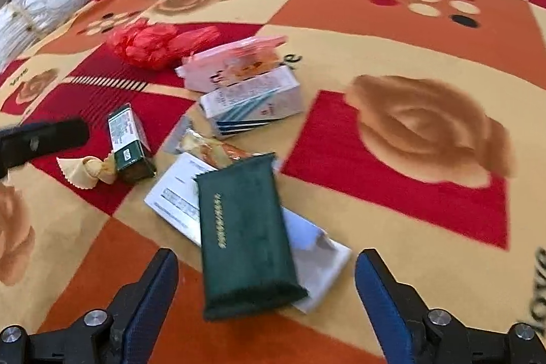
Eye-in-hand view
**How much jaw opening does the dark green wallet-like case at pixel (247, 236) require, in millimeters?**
Approximately 44 millimeters.

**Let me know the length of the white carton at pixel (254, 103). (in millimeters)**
Approximately 67 millimeters.

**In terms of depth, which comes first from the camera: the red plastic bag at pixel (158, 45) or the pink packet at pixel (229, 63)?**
The pink packet.

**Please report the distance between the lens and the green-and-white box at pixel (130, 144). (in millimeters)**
Approximately 221 millimeters.

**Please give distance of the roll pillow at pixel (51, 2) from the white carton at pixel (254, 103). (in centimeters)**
Approximately 93.5 centimeters.

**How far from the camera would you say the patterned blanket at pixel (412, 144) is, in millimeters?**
Approximately 196 millimeters.

